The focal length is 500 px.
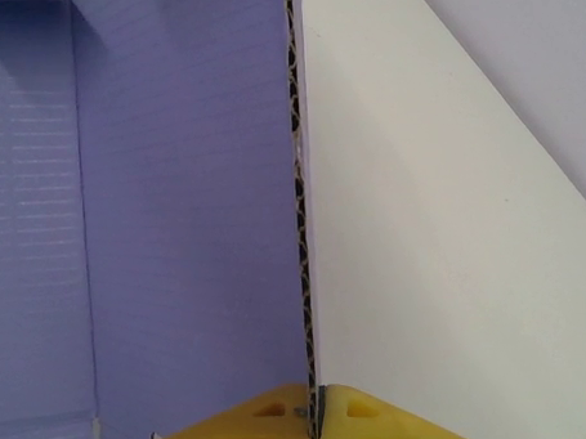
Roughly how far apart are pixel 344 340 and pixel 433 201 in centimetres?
13.6

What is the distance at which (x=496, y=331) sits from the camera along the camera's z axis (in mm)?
316

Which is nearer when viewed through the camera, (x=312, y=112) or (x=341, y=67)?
(x=312, y=112)

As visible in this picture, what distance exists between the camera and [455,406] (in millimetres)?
274

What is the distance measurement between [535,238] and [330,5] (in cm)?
25.0

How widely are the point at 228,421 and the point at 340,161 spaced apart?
26.4 cm

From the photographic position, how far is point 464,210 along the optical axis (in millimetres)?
361

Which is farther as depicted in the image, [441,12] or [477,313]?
[441,12]

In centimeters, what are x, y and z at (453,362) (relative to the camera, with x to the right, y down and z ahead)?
(9.4, 8.4, 28.8)

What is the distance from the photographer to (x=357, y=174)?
0.329 m

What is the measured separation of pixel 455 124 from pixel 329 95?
0.403 feet

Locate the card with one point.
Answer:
(160, 175)

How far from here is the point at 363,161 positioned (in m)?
0.339

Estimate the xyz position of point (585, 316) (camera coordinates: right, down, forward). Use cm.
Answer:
(22.0, 7.3, 36.5)

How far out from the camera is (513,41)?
17.97 inches

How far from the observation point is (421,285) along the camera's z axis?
306 mm

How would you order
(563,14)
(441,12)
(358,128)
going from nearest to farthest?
(358,128) < (563,14) < (441,12)

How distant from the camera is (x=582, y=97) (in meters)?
0.428
